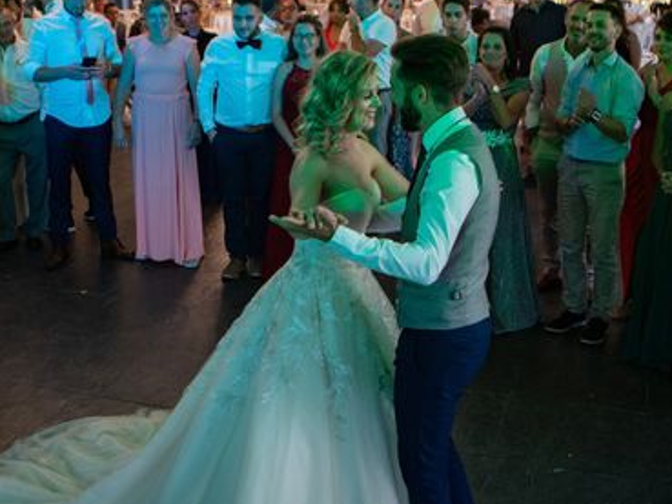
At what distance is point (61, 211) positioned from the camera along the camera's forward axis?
18.4ft

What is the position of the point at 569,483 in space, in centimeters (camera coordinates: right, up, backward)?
(79, -78, -339)

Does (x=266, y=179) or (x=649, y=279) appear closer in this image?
(x=649, y=279)

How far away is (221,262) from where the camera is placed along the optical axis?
5.79m

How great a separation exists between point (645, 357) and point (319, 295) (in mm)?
2294

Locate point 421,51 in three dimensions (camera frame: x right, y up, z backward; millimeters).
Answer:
(198, 464, -2301)

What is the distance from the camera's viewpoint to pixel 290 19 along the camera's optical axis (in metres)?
8.53

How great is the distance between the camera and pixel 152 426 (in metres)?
3.47

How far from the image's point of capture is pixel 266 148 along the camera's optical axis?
5.31 m

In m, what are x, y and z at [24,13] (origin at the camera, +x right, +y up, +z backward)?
(-2.37, 1.81, -7.49)

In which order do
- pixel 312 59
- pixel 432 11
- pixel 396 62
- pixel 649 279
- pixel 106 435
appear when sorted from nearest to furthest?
1. pixel 396 62
2. pixel 106 435
3. pixel 649 279
4. pixel 312 59
5. pixel 432 11

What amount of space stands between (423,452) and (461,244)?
0.54 m

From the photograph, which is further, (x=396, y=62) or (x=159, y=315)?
(x=159, y=315)

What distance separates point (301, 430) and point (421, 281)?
1.75 feet

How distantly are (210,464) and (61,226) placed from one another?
11.2 feet

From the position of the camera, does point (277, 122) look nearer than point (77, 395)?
No

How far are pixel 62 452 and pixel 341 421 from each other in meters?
1.26

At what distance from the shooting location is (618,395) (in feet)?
13.4

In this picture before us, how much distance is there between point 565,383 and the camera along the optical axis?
13.7 feet

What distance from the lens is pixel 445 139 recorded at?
2.29 metres

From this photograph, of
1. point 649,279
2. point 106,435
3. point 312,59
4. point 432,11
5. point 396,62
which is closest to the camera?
point 396,62

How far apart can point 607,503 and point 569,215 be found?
1658 mm

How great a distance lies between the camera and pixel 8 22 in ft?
18.5
